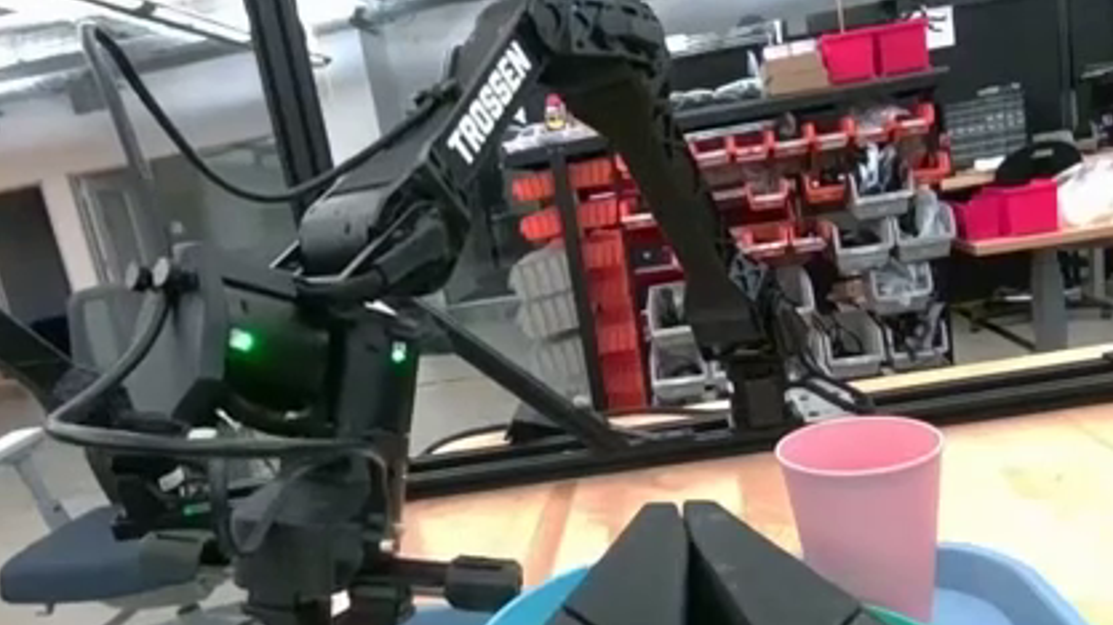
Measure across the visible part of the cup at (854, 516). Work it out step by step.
Actual size ~ 6.6 cm
Edges: (793, 513), (934, 520)
Apparent size = sqrt((934 - 793)**2 + (520 - 513)**2) = 141 px
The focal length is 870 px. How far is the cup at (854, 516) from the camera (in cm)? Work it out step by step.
Depth = focal length * actual size / apparent size = 870 * 6.6 / 141 = 40.7 cm
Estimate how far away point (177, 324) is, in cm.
36.9
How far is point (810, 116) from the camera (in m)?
2.23
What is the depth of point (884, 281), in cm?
228.6
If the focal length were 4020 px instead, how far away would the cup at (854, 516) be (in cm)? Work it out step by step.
Depth = focal length * actual size / apparent size = 4020 * 6.6 / 141 = 188.2 cm
